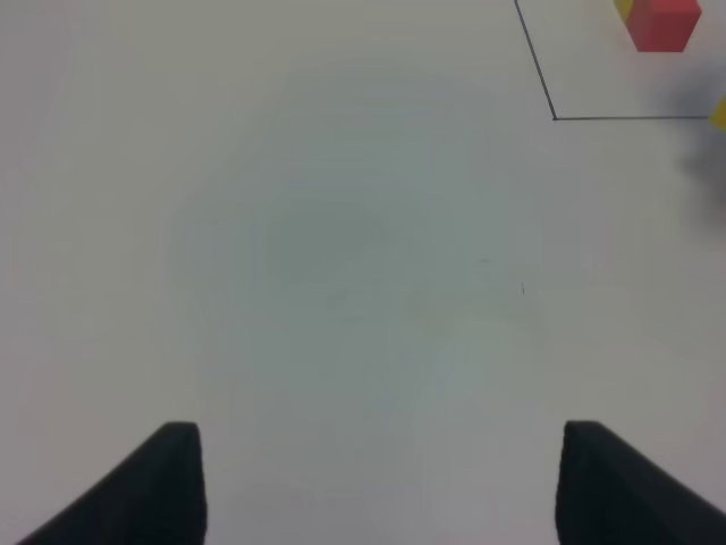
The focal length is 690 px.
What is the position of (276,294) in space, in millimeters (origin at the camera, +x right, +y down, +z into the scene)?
(-51, 15, 411)

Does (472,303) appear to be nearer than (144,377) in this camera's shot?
No

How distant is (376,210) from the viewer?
453mm

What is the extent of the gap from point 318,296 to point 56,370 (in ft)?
0.49

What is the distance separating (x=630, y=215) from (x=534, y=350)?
129 millimetres

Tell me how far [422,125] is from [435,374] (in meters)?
0.20

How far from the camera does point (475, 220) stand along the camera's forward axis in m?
0.45

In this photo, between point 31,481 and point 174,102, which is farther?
point 174,102

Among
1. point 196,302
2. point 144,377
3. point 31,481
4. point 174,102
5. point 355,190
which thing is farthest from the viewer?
point 174,102

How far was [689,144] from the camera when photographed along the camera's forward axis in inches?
19.63

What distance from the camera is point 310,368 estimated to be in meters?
0.38

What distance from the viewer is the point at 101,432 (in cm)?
35.8

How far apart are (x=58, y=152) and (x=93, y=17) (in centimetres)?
15.3

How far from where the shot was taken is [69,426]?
0.36 m

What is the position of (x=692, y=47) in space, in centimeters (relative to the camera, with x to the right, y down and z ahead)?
(26.9, -18.0, 56.5)

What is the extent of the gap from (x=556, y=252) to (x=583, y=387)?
0.307 feet

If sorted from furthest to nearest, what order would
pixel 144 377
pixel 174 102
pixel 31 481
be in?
pixel 174 102
pixel 144 377
pixel 31 481

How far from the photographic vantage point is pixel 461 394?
1.239ft

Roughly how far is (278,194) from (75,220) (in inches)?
5.05

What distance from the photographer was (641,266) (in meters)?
0.43

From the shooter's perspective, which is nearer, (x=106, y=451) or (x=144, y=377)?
(x=106, y=451)

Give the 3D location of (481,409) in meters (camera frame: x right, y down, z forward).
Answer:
(0.065, 0.076, 0.373)

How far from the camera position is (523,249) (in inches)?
17.27
